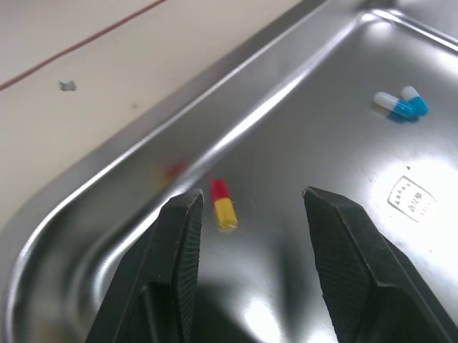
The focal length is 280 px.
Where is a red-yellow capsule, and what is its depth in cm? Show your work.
Position in the image: (225, 212)
Endpoints: (215, 180), (229, 229)
Apparent size = √((229 - 215)² + (229 - 180)²) = 51 px
True size ≈ 2.2 cm
Depth = focal length · true size / apparent size = 280 · 2.2 / 51 = 12.1 cm
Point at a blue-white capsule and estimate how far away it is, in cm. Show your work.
Position in the image: (401, 107)
Endpoints: (374, 94), (417, 116)
Apparent size = √((417 - 374)² + (116 - 94)²) = 48 px
True size ≈ 2.6 cm
Depth = focal length · true size / apparent size = 280 · 2.6 / 48 = 15.2 cm
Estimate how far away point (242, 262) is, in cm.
11.0
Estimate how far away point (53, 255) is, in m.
0.09
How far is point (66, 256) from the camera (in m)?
0.10
